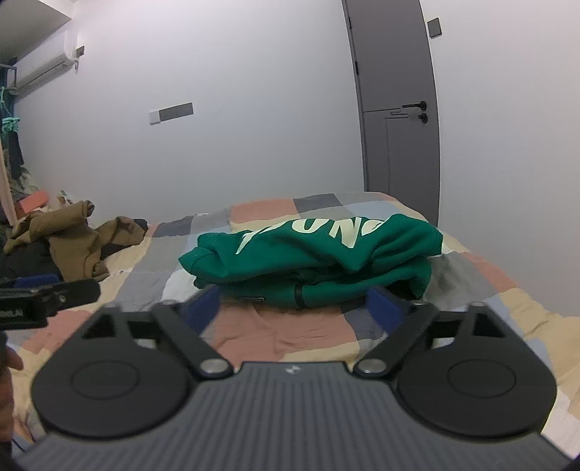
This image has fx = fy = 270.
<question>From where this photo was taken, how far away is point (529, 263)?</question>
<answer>0.80 m</answer>
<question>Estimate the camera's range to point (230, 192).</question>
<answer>2.02 m</answer>
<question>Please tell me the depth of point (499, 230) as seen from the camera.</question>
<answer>0.95 m</answer>
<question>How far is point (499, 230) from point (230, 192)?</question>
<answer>1.78 m</answer>
